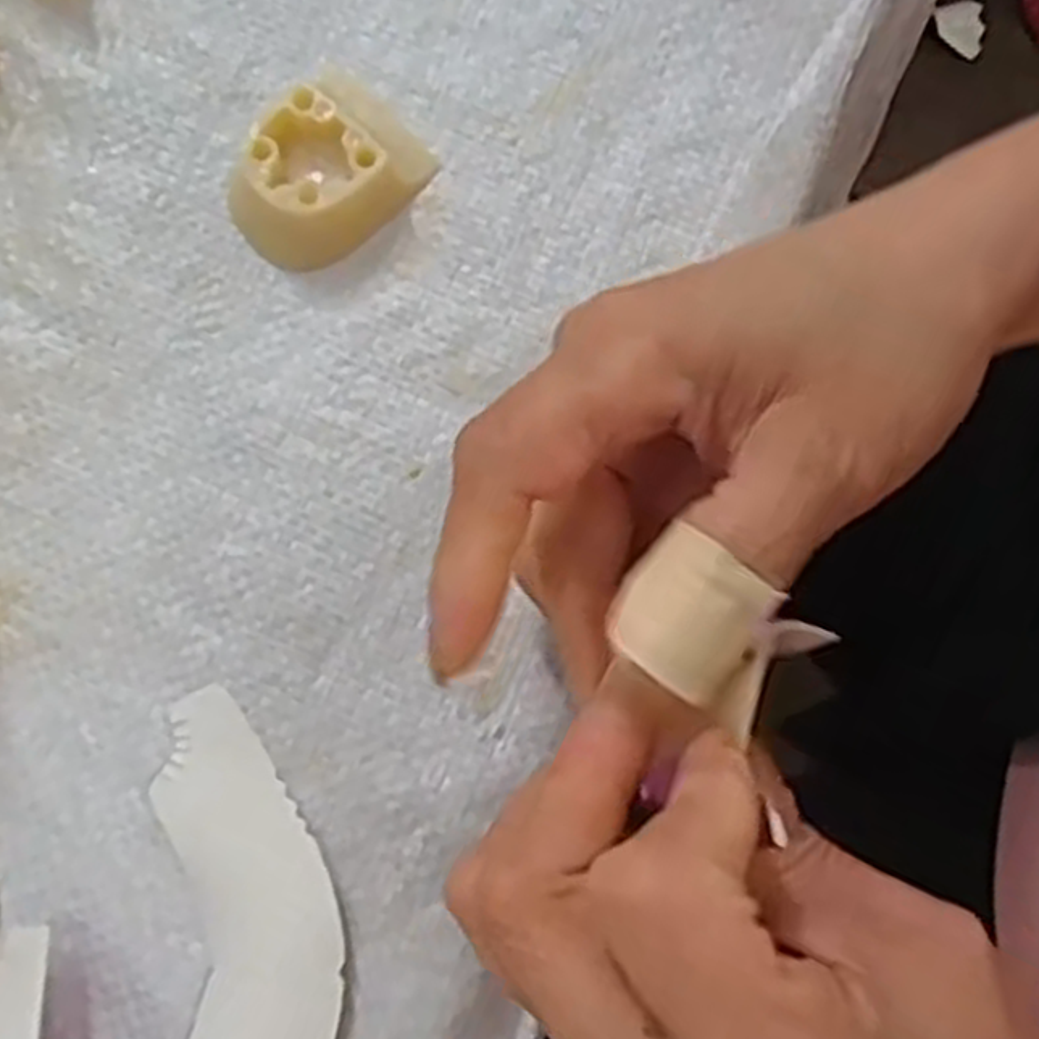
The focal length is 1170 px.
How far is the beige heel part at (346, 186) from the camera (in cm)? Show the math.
Endpoints: (246, 242), (387, 106)
Real span ≈ 4.7 cm
Apparent span = √((387 − 246)² + (242 − 106)²) = 196 px
Distance from the camera = focal length × real span / apparent span = 1170 × 4.7 / 196 = 28.1 cm
